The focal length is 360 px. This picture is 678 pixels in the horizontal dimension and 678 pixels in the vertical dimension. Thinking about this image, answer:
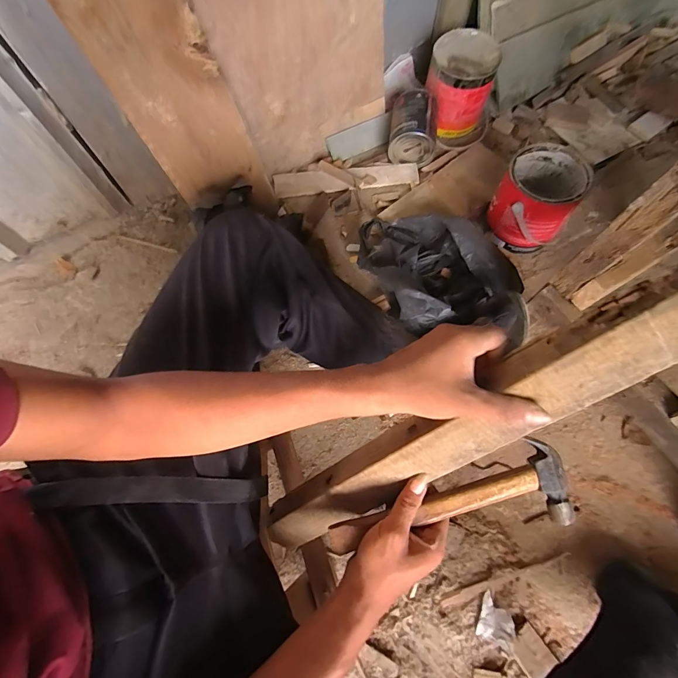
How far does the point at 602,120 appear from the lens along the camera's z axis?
915 millimetres

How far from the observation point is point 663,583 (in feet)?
1.820

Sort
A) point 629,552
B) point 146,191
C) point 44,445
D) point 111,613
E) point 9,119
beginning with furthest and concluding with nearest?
point 146,191
point 9,119
point 629,552
point 111,613
point 44,445

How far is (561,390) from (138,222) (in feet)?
3.235

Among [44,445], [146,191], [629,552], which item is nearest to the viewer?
[44,445]

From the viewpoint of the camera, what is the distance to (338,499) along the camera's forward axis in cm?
41.7

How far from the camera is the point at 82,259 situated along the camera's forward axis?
88.2 centimetres

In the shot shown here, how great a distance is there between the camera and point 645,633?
18.09 inches

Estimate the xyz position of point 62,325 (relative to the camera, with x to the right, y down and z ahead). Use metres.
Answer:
(-0.647, -0.032, 0.839)

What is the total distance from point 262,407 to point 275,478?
0.434 m

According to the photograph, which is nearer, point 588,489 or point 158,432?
point 158,432

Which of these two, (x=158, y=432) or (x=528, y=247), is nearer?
(x=158, y=432)

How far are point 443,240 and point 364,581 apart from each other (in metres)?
0.639

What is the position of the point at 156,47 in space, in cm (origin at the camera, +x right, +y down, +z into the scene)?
(-28.4, -45.3, 55.6)

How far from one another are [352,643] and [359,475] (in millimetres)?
141

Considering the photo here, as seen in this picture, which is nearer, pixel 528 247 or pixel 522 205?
pixel 522 205

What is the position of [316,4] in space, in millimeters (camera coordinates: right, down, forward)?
(-40, -599, 642)

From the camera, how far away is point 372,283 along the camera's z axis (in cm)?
78.2

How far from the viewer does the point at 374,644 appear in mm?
590

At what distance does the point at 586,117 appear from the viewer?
92.0cm

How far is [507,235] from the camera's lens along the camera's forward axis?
2.469 feet

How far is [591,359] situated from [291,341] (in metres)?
0.390

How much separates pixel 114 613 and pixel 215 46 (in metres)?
0.811
